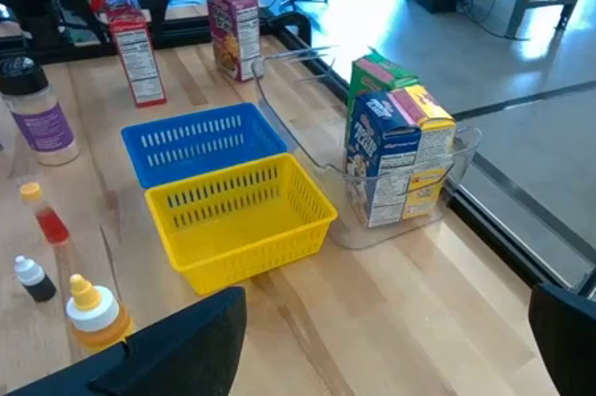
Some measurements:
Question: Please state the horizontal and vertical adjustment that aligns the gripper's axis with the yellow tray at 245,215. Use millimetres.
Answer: left 133 mm and down 87 mm

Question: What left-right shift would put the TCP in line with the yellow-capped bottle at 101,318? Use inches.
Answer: left 7 in

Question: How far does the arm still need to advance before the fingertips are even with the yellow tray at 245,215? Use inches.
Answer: 14 in

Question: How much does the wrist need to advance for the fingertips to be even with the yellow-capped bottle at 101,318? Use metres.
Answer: 0.14 m

